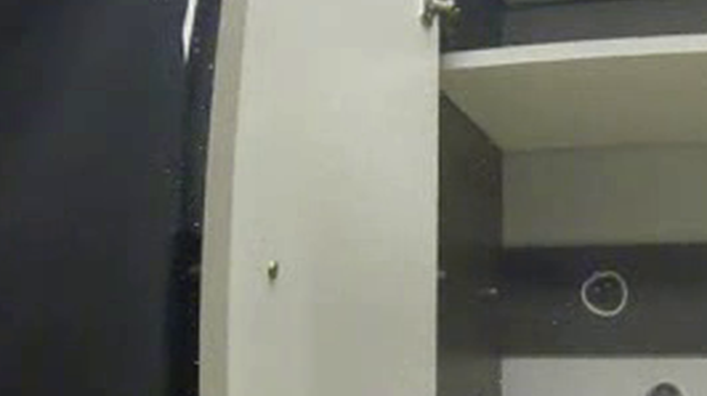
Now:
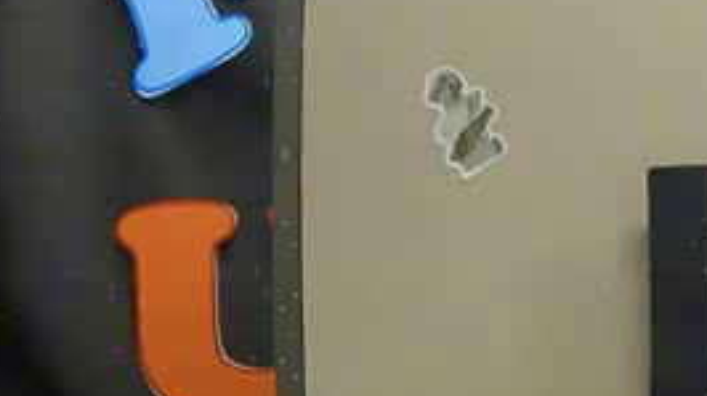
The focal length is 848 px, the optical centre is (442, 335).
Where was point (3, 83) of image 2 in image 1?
[200, 166]
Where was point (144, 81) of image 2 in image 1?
hidden
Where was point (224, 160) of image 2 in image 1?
hidden
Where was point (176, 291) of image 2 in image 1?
hidden
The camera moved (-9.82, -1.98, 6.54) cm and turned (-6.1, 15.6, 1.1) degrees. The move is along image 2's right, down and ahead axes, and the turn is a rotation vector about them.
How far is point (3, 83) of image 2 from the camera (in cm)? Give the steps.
In image 1: (200, 166)
Lens distortion: too large to triangulate
Estimated depth ≈ 96.9 cm
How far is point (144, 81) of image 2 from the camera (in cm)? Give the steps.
In image 1: hidden, so can't triangulate
Estimated depth ≈ 100.8 cm
